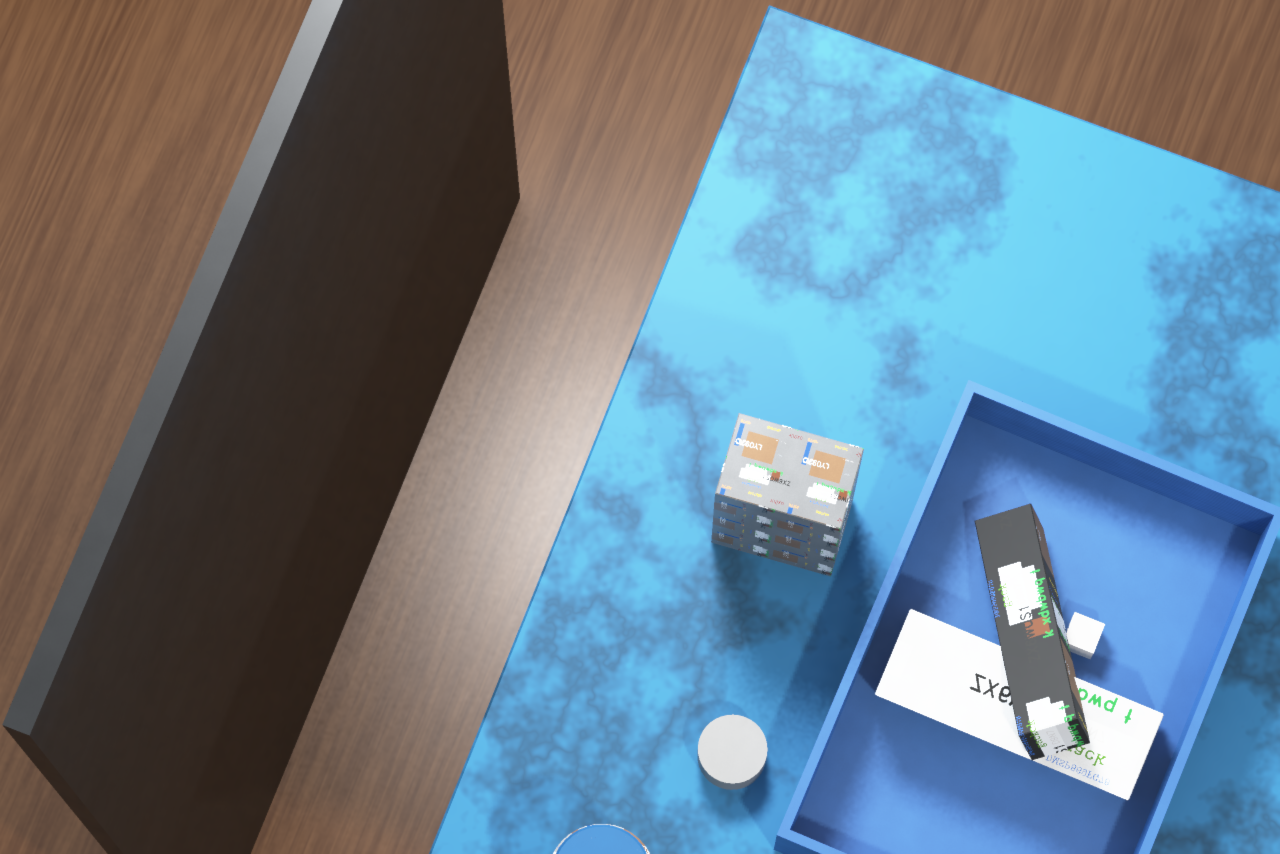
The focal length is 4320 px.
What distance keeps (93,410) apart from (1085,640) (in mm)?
1298

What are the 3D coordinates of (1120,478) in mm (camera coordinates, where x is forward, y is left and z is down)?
(3351, -373, 40)

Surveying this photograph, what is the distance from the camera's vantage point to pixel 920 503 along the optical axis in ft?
10.735

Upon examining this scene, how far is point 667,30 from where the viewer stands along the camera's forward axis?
170.54 inches

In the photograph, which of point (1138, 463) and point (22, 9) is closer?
point (1138, 463)

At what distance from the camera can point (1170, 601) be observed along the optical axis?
3.328 meters

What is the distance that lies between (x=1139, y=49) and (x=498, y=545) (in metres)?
0.816

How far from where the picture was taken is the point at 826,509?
3175 mm

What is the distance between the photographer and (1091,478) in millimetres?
3351

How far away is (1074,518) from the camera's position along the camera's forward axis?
3.343 m

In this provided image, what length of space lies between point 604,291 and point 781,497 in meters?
1.113

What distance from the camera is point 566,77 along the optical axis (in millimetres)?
4320

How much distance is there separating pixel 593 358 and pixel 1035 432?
98.8 cm

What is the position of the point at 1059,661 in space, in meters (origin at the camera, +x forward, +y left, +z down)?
(3.208, -0.312, 0.174)

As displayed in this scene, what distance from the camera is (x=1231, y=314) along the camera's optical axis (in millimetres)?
3386

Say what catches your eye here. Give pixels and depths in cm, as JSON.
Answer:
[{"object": "cube", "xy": [1083, 635], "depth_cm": 329.6}]

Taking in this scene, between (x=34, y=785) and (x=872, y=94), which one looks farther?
(x=34, y=785)

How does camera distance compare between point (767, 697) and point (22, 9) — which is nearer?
point (767, 697)
